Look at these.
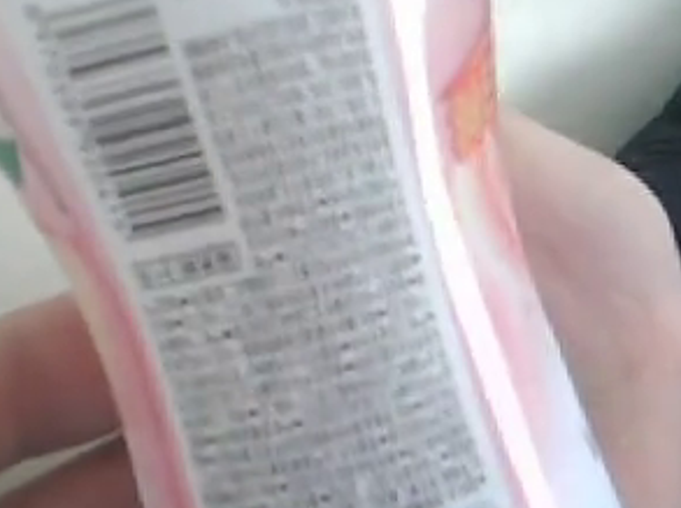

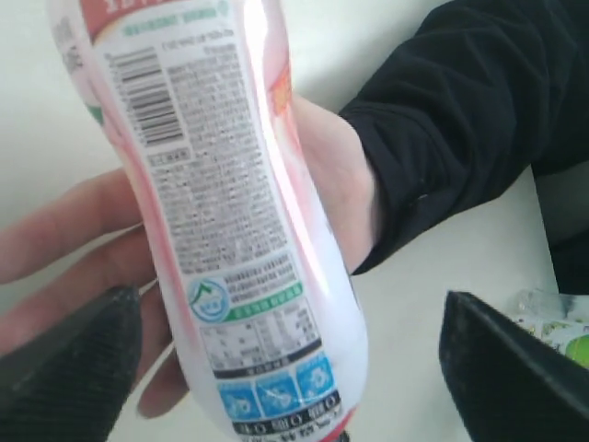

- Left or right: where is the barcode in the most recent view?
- left
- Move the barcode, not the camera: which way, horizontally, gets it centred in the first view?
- right
